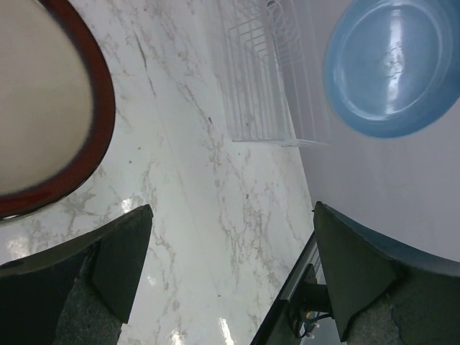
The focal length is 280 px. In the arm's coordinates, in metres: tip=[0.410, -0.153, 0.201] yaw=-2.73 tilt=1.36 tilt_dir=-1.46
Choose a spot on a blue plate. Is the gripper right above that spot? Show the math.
Blue plate: at (392, 62)
Spot straight below the gripper: (62, 234)
Gap right in the picture ~ 0.255 m
Gap up in the picture ~ 0.230 m
Picture right, in the arm's axes = (cos(yaw), sin(yaw)) = (cos(-2.73), sin(-2.73)) = (-0.916, -0.400)
Picture up, in the arm's axes = (-sin(yaw), cos(yaw)) = (0.400, -0.916)
Move = gap right * picture right + gap up * picture up = 0.255 * (-0.916, -0.400) + 0.230 * (0.400, -0.916) = (-0.142, -0.313) m
Target = tip + move = (0.410, -0.153) + (-0.142, -0.313) = (0.268, -0.466) m
Length of the move = sqrt((-0.142)**2 + (-0.313)**2) = 0.344 m
Lined up (within 0.02 m)? 0.344 >= 0.02, so no
